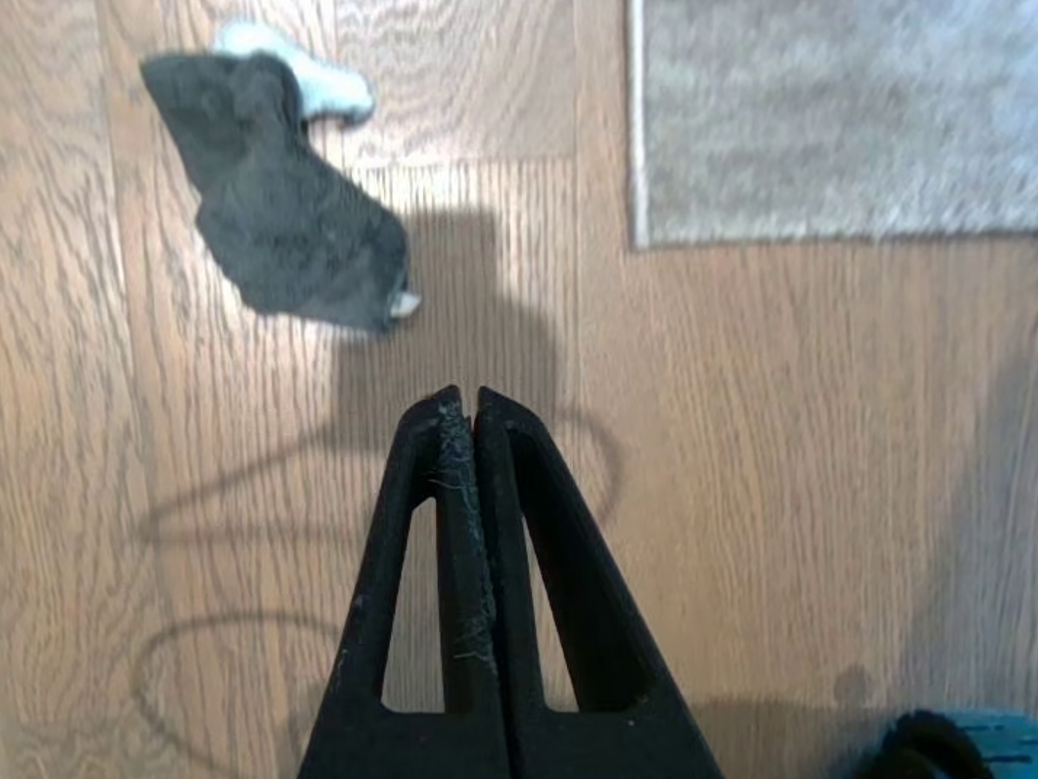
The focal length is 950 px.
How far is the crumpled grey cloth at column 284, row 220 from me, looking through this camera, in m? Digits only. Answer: 0.450
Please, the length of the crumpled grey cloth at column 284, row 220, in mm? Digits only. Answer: 171
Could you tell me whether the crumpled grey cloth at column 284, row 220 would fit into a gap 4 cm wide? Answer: No
